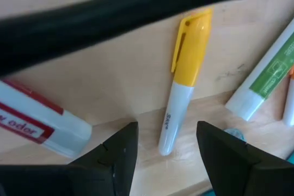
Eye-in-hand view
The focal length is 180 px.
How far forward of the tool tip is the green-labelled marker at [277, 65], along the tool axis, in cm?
0.9
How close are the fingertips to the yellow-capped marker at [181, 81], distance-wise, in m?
0.033
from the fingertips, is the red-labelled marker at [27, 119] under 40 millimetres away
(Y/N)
N
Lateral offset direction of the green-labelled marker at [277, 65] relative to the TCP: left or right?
right
